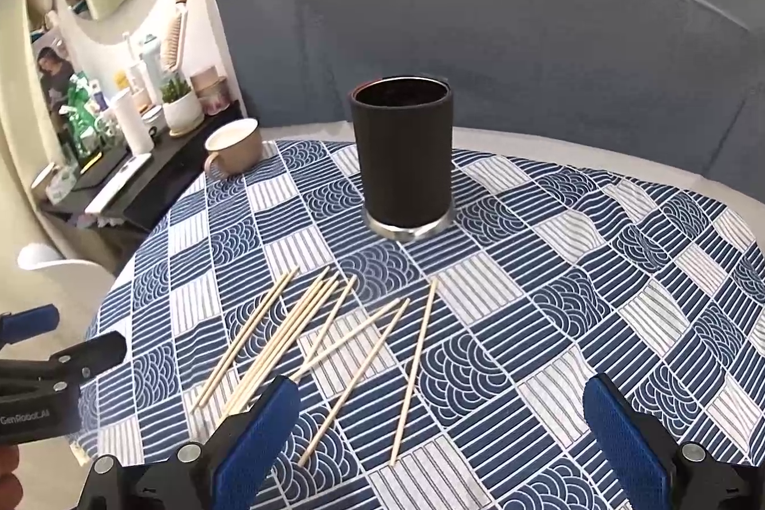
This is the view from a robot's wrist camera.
How far should the jaws open to grab the black cup at x=403, y=117?
(a) 9.8 cm
(b) 6.8 cm
(c) 4.8 cm
=> (a) 9.8 cm
Estimate the distance that separates the chopstick at x=413, y=373 and the tan mug at x=235, y=148.
(a) 10.1 cm
(b) 27.4 cm
(c) 45.0 cm
(d) 16.6 cm
=> (c) 45.0 cm
